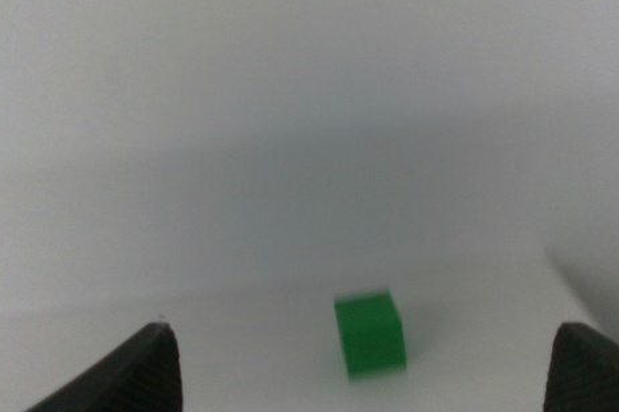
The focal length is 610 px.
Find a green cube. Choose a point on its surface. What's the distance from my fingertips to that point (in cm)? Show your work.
Where the fingertips would meet: pixel (366, 367), depth ≈ 11.9 cm
Green cube: pixel (370, 333), depth ≈ 47.5 cm
Ahead = object depth − fingertip depth = 47.5 − 11.9 = 35.6 cm
Right of the fingertips ≈ 2.3 cm
Down from the fingertips ≈ 6.9 cm
Distance = √(ahead² + right² + down²) = √(35.6² + 2.3² + 6.9²) = 36.3 cm
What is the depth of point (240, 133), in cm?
58.2
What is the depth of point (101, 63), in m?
0.550
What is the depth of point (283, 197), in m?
0.616
